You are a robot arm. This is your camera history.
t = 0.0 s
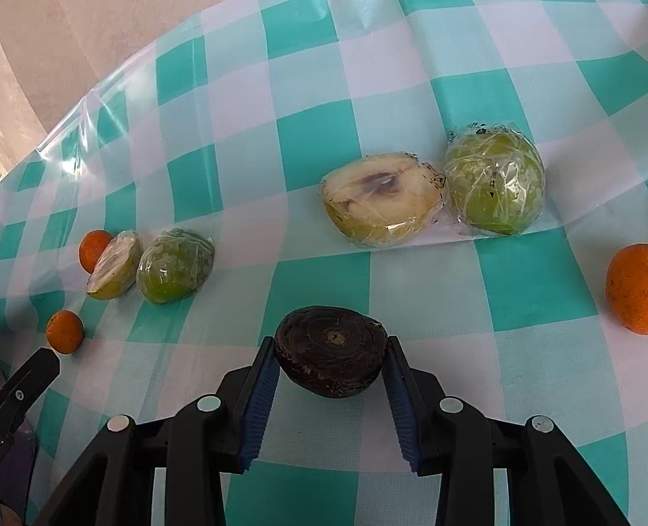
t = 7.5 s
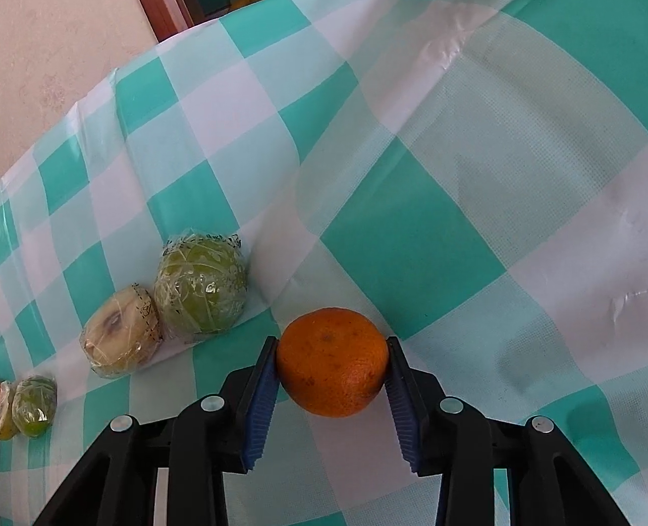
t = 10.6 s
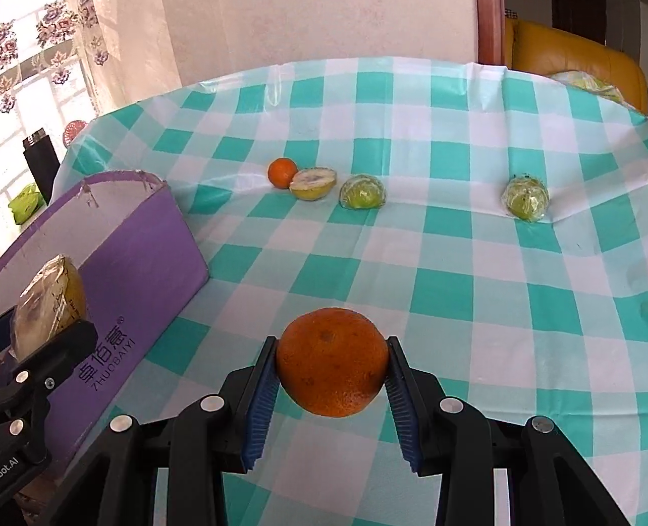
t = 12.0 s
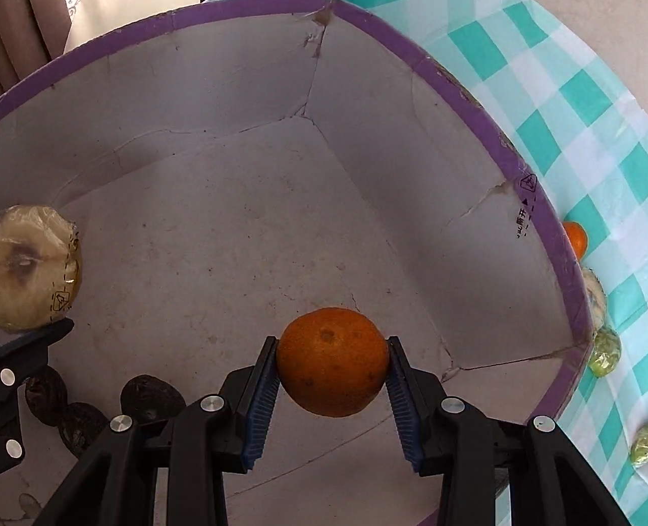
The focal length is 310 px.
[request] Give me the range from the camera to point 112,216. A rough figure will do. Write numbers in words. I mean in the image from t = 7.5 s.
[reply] Twenty centimetres
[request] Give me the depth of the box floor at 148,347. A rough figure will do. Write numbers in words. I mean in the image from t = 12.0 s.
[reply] Seventeen centimetres
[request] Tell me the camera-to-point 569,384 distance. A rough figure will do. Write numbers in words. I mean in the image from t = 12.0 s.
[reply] Eight centimetres
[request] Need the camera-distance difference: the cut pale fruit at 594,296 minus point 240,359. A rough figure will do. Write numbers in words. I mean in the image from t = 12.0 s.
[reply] Five centimetres
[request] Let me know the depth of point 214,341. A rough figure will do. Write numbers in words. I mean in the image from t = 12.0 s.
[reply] Eighteen centimetres
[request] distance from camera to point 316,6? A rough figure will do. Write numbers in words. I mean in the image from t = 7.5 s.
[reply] Eighteen centimetres
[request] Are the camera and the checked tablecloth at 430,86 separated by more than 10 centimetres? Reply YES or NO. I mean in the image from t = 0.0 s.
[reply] YES
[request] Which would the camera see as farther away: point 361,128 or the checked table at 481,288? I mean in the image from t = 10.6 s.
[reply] Point 361,128
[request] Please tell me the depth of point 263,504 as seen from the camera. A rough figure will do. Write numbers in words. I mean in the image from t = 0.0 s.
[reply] Ten centimetres
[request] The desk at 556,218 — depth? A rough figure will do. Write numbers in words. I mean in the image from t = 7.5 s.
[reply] Six centimetres
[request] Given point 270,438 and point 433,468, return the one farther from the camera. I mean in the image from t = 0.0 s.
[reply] Point 270,438
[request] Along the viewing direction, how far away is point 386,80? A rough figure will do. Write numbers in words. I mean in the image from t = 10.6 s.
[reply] Forty-one centimetres
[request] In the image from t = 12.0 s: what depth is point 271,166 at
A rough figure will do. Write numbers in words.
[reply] Twenty-three centimetres
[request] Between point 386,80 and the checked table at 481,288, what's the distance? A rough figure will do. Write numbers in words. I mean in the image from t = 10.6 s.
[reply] Thirty-four centimetres
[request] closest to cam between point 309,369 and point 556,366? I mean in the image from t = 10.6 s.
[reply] Point 309,369
